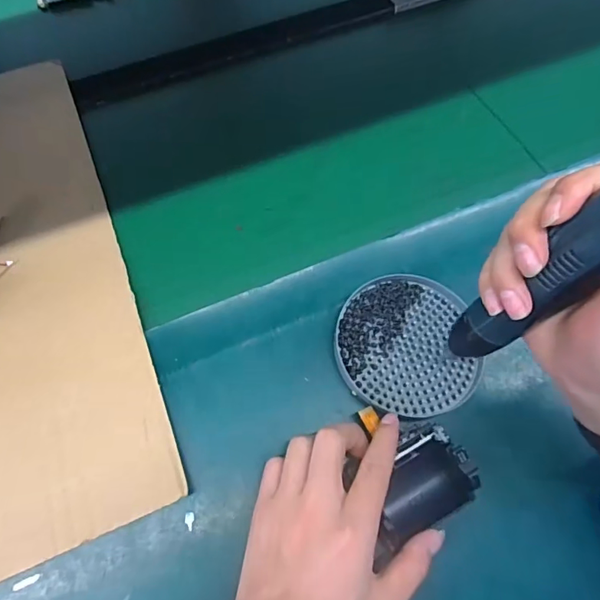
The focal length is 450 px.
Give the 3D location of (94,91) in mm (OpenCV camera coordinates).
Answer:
(-244, -246, 494)

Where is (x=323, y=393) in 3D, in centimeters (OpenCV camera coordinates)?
(1.7, 7.4, 37.0)

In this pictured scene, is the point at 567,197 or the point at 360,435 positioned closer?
the point at 567,197

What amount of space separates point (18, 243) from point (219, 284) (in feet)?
0.658

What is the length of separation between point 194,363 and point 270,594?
171mm

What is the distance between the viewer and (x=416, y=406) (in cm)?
36.0

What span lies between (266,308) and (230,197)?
0.442ft

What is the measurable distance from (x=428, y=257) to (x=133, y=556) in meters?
0.335

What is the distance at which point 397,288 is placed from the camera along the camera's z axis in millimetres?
391

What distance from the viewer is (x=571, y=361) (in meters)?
0.260

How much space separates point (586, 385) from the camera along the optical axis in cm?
25.9

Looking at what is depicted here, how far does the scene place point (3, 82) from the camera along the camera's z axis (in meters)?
0.473

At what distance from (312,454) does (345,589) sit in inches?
2.90

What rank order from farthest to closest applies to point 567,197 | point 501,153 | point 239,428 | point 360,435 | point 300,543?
1. point 501,153
2. point 239,428
3. point 360,435
4. point 300,543
5. point 567,197

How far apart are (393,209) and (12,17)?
564 millimetres

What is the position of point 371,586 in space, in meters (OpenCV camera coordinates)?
(0.040, 0.168, 0.281)

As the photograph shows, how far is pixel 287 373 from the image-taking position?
37.4 centimetres

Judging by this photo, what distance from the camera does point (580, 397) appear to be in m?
0.274

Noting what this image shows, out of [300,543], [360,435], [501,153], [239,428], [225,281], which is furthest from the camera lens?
[501,153]

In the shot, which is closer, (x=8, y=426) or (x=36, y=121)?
(x=8, y=426)

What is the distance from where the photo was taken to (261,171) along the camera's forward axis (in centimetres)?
46.1

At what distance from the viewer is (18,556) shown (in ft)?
0.998
